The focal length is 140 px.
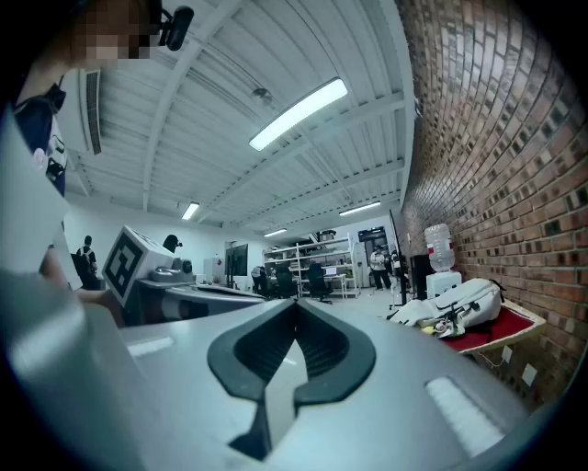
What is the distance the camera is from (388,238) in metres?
4.108

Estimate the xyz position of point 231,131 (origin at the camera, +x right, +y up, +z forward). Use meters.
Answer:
(-0.897, 1.357, 1.523)

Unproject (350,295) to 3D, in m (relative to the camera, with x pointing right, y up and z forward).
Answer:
(1.570, -1.901, 3.796)

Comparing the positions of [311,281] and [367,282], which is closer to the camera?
[311,281]

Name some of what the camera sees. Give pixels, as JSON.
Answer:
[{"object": "bag", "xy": [459, 304]}]

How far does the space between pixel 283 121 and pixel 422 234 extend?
2.880 m

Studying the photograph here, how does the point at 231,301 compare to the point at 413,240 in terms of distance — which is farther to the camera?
the point at 413,240

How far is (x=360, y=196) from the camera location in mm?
3729

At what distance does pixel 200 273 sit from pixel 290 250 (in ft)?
10.408

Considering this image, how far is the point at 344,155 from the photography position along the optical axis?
7.196ft

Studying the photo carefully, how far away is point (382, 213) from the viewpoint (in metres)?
3.973

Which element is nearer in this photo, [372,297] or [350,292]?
[372,297]

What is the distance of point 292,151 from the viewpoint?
1864 mm

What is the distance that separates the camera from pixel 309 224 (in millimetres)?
4878

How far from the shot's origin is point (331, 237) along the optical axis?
15.163ft

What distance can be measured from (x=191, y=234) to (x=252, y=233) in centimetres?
213.2

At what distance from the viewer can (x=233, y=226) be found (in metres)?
4.816

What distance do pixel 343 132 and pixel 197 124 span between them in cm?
198.8
